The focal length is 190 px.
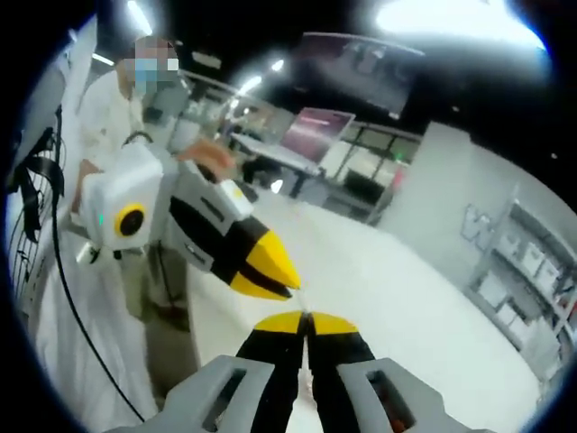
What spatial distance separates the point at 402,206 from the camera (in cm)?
257.1

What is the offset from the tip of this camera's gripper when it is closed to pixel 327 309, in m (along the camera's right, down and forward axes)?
(0.023, 0.057, 0.104)

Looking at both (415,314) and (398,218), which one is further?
(398,218)

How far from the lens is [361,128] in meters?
4.002

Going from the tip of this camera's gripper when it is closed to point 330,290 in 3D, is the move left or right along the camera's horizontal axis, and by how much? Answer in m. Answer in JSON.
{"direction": "right", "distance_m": 0.033}

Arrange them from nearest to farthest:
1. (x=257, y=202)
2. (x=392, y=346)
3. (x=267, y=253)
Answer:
1. (x=267, y=253)
2. (x=392, y=346)
3. (x=257, y=202)

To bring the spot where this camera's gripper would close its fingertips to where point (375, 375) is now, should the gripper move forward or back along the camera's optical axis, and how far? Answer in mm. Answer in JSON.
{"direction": "back", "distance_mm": 78}

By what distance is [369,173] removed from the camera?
3.811m

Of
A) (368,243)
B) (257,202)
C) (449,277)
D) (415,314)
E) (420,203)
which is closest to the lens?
(415,314)

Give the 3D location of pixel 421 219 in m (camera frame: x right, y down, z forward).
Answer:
(1.741, -0.063, 2.393)

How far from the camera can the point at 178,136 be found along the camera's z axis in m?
2.487

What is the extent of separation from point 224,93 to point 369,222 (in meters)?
4.196

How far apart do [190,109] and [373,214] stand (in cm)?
438.6

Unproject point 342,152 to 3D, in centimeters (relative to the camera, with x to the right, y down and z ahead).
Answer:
(99.4, -173.8, 438.6)

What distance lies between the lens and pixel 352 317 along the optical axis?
239mm

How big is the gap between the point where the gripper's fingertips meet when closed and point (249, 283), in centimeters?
5.2

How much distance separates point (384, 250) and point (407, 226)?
220.9 cm

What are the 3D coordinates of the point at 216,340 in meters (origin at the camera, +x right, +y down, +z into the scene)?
(-0.070, 0.096, 0.125)

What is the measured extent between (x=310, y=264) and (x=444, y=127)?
10.724 feet

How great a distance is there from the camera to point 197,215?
0.382 ft

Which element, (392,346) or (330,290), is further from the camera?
(330,290)

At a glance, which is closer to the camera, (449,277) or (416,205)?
(449,277)

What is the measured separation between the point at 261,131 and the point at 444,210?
13.641 feet

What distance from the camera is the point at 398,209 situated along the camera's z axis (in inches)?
102.69

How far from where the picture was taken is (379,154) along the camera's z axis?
367.8 centimetres

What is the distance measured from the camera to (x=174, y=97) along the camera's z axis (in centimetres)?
270.0

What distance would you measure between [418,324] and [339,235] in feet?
1.123
